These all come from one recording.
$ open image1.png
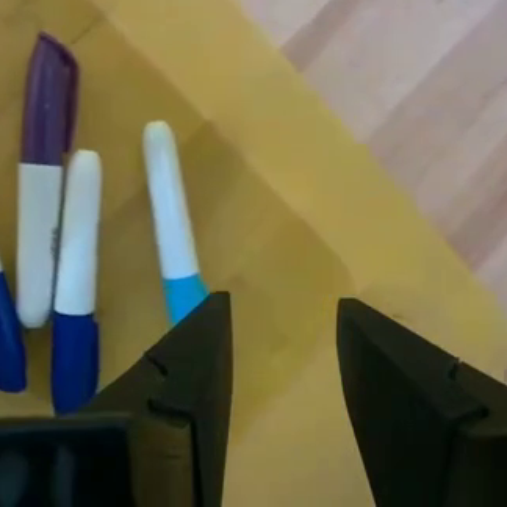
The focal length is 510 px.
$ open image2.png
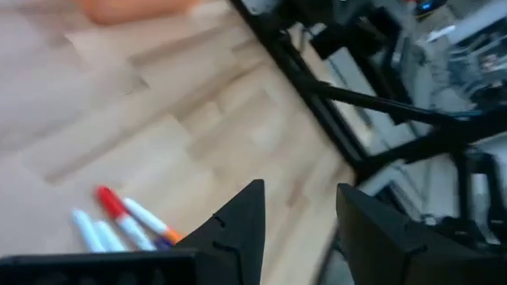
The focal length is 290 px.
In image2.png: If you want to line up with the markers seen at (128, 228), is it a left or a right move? left
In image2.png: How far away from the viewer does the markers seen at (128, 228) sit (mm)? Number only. 284
